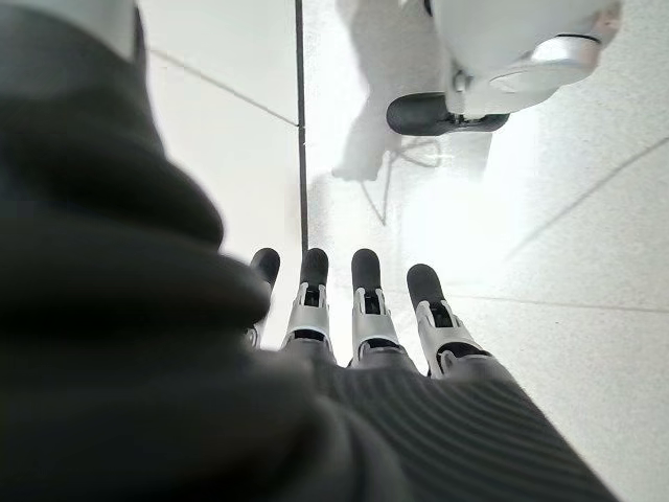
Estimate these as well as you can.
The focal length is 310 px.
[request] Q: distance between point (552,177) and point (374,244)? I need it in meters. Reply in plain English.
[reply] About 0.284 metres, straight-line.
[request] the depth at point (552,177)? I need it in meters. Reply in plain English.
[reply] I'd estimate 0.470 metres.
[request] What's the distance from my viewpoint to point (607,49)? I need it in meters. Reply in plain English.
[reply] Its depth is about 0.419 metres.
